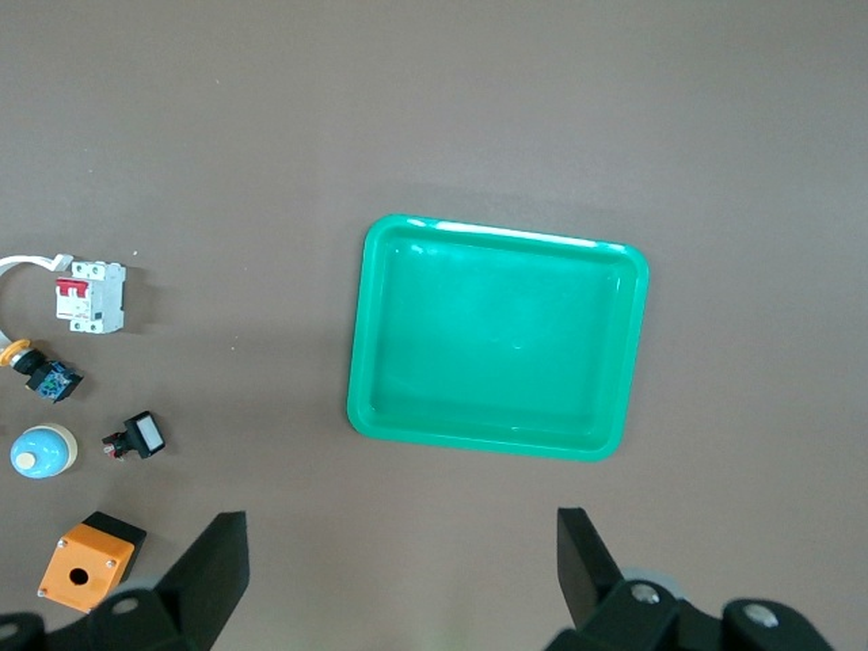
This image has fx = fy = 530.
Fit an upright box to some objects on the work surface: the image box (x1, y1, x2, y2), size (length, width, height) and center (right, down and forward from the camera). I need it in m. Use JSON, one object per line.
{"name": "white circuit breaker", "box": [56, 260, 126, 334], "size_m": [0.078, 0.050, 0.068], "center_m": [-0.384, -0.034, 0.596]}
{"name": "green plastic tray", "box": [347, 216, 648, 461], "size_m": [0.331, 0.263, 0.025], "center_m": [0.074, 0.018, 0.632]}

